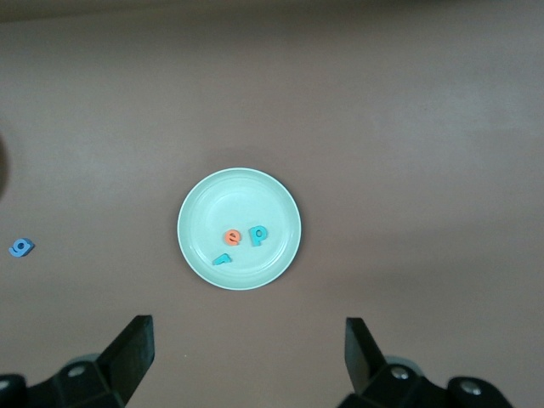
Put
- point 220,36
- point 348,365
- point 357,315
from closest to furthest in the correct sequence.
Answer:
point 348,365 < point 220,36 < point 357,315

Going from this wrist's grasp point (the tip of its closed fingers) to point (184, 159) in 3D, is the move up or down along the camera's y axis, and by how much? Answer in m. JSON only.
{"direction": "up", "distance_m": 0.136}

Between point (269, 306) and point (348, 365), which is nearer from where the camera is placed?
point (348, 365)

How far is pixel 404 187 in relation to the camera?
0.559 metres

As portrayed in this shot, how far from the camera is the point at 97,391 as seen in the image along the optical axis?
0.097m

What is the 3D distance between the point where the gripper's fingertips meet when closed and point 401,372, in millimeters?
80

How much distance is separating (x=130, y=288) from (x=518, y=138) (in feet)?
2.337

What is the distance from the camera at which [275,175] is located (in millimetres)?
552

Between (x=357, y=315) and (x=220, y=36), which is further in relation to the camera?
(x=357, y=315)

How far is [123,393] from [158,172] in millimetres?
464

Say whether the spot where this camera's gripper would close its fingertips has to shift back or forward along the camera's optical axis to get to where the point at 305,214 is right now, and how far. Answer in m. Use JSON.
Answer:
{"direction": "forward", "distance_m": 0.393}

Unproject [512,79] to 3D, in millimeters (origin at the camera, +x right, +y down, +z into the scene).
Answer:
(404, -213, 552)

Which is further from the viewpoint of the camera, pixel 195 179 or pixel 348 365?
pixel 195 179

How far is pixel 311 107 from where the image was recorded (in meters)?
0.546

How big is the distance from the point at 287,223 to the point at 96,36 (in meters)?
0.437

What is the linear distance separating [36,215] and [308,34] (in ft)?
1.789

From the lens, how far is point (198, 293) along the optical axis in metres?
0.561

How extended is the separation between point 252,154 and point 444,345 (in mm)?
476

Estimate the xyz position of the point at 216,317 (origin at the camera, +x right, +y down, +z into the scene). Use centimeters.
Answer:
(-10.0, 19.3, 56.5)

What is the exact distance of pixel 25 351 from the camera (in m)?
0.561

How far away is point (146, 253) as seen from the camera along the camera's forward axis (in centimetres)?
55.5

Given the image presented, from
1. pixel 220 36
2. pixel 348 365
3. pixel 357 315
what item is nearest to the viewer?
pixel 348 365

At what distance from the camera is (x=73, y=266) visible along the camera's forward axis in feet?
1.814

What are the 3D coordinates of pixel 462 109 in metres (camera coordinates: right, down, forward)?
(0.320, -0.163, 0.552)

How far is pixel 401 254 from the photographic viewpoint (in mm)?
566

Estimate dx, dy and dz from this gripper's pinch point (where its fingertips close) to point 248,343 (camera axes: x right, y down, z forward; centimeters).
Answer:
(-3.4, 18.1, 40.6)

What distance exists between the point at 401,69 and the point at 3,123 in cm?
66.4
